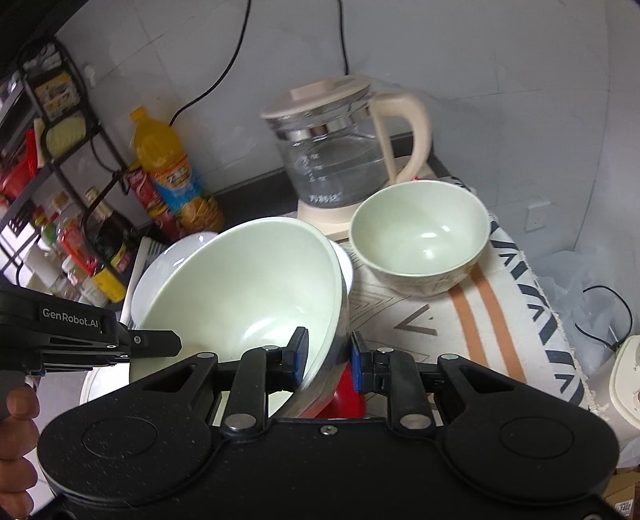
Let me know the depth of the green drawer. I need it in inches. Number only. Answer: not in this picture
How far is the smaller green bowl from me, looking through this camera in inches? Number only. Answer: 14.3
Give the pixel coordinates of an orange juice bottle. Answer: (175, 176)
What is the distance between the point at (229, 156) and the point at (481, 234), measured point to point in inches? Number only. Answer: 17.6
What's the z-distance of the point at (555, 351) from the camera in inches? Number only. Answer: 8.6
